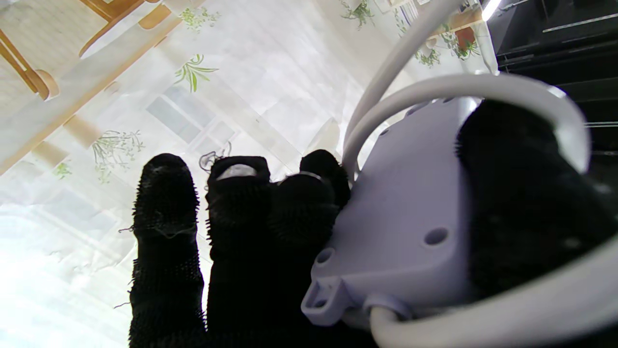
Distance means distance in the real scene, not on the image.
Pixel x=38, y=104 and pixel x=124, y=211: distance? Roughly is fine.

Approximately 21 centimeters.

Need depth of pixel x=512, y=319 from the camera. Roughly is fine.

Approximately 5 centimeters.

is pixel x=38, y=104 further away than 100 centimeters from cam

No.

Which has the lower depth value, pixel x=121, y=92 or pixel x=363, y=290?

Pixel x=363, y=290.

If you stretched a string from pixel x=590, y=44 straight to pixel x=109, y=23, how long would it be? Roughly is fine.

Approximately 353 centimeters.

If I'm looking through this camera, how far away is pixel x=124, y=211? Roughly is fine.

Approximately 45 centimeters.

